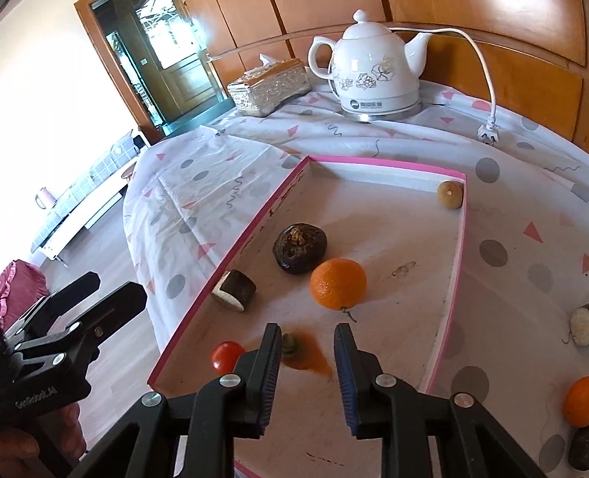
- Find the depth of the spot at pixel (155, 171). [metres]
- 0.558 m
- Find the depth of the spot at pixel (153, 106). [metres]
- 3.353 m
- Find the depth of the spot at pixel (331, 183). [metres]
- 0.300 m
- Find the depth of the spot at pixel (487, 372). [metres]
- 0.128 m
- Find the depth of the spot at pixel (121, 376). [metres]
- 0.813 m
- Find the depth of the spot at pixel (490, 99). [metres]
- 0.306 m
